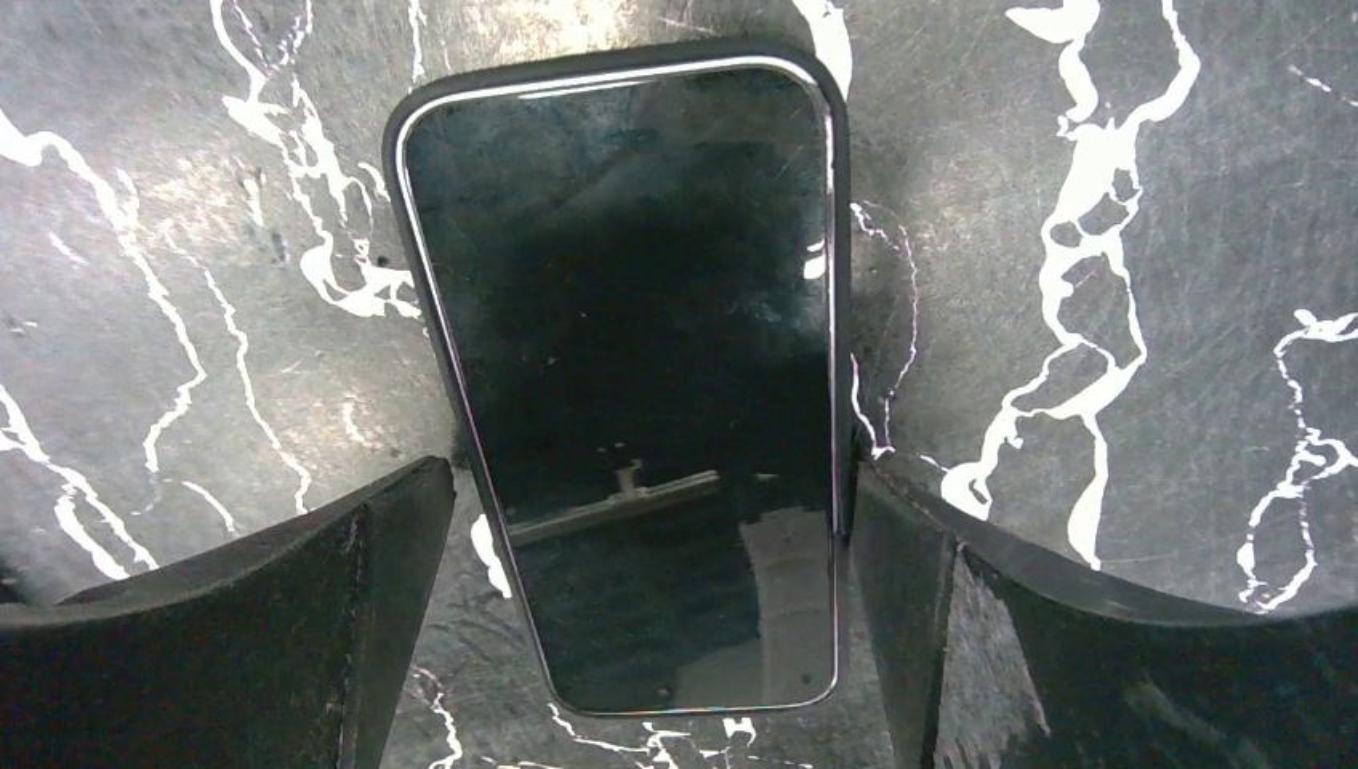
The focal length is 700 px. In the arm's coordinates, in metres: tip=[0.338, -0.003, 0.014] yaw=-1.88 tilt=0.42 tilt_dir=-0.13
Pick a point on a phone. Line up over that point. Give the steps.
Phone: at (641, 401)
Going straight down, the gripper lands at: (643, 473)
Error right in the picture ≈ 0.001 m
Error up in the picture ≈ 0.021 m
Picture right, in the arm's axes = (cos(yaw), sin(yaw)) = (cos(-1.88), sin(-1.88)) = (-0.304, -0.953)
Picture up, in the arm's axes = (-sin(yaw), cos(yaw)) = (0.953, -0.304)
Move = error right × picture right + error up × picture up = 0.001 × (-0.304, -0.953) + 0.021 × (0.953, -0.304) = (0.020, -0.007) m
Target = tip + move = (0.338, -0.003) + (0.020, -0.007) = (0.358, -0.010) m
Distance to move = √(0.020² + (-0.007)²) = 0.021 m
Lined up to begin with (within 0.02 m)? 0.021 ≥ 0.02, so no
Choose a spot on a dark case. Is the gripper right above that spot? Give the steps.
Dark case: at (609, 64)
Going straight down, the gripper lands at: (643, 473)
Error right in the picture ≈ -0.002 m
Error up in the picture ≈ 0.079 m
Picture right, in the arm's axes = (cos(yaw), sin(yaw)) = (cos(-1.88), sin(-1.88)) = (-0.304, -0.953)
Picture up, in the arm's axes = (-sin(yaw), cos(yaw)) = (0.953, -0.304)
Move = error right × picture right + error up × picture up = -0.002 × (-0.304, -0.953) + 0.079 × (0.953, -0.304) = (0.076, -0.022) m
Target = tip + move = (0.338, -0.003) + (0.076, -0.022) = (0.414, -0.025) m
Distance to move = √(0.076² + (-0.022)²) = 0.079 m
Lined up (within 0.02 m)? 0.079 ≥ 0.02, so no
